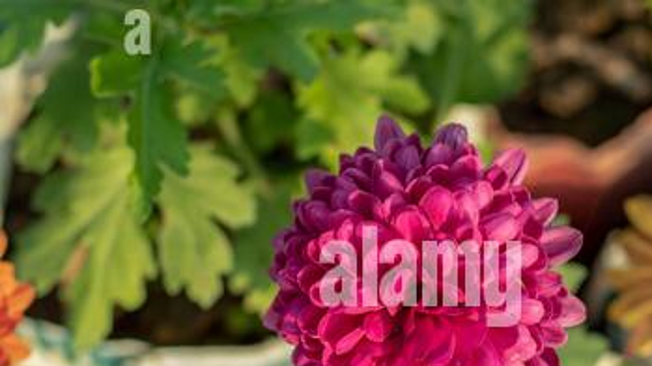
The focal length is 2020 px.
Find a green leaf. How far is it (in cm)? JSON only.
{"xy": [90, 243], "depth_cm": 70.8}
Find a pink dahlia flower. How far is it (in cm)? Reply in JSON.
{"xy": [423, 338], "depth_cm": 55.3}
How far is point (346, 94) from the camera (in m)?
0.708
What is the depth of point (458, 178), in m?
0.559
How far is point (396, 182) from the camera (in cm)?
55.7
